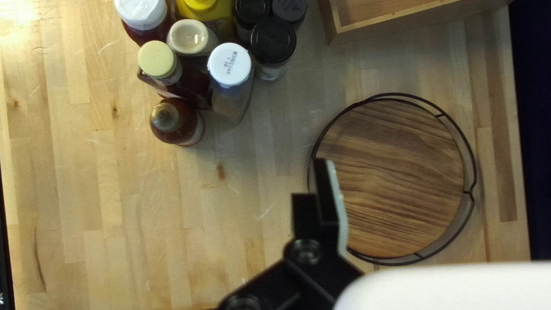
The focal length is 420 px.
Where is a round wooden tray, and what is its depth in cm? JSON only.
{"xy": [390, 147], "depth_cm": 60.8}
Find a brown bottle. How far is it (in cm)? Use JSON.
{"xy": [177, 126], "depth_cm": 46.7}
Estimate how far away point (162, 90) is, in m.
0.48
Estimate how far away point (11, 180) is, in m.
0.59
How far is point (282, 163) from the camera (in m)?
0.62
